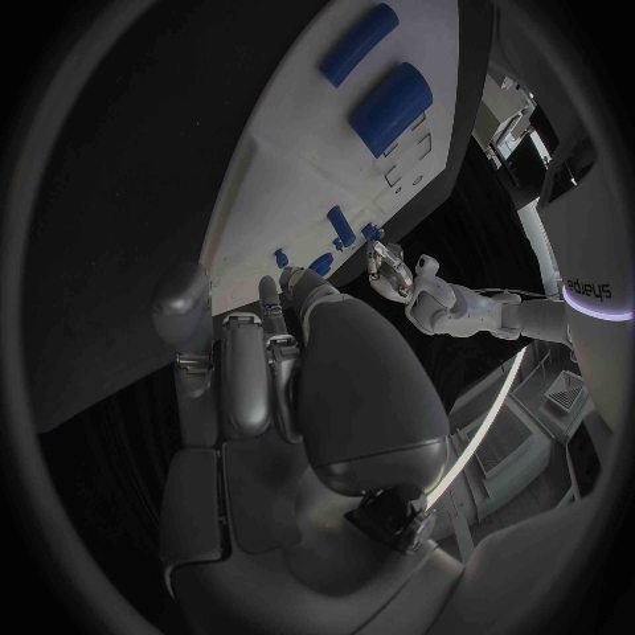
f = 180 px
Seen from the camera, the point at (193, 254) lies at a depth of 13.5 cm.
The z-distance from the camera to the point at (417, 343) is 109.9 cm.
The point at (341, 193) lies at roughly 16.8 cm from the camera.
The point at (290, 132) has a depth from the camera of 9.4 cm.
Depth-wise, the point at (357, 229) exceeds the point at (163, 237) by 20.0 cm.
